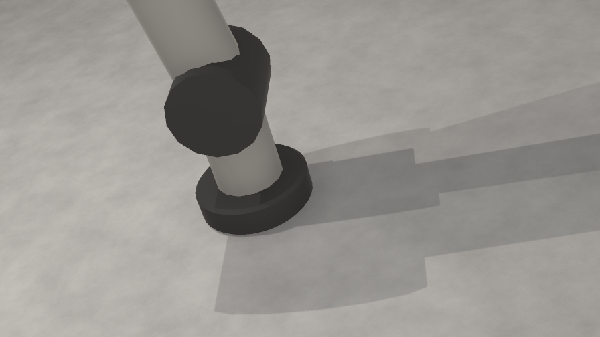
1. What is the depth value of the point at (x=255, y=150)?
89.1 centimetres
2. Work out how far the point at (x=343, y=118) is from the camera's viewpoint.
106.1 centimetres
3. Hey, which is nearer the camera, the point at (x=295, y=191) or the point at (x=550, y=293)?
the point at (x=550, y=293)
4. Please report the distance between the lens and the point at (x=246, y=164).
89.4 centimetres
5. Looking at this photo, what's the depth of the point at (x=183, y=137)?
85.8 centimetres
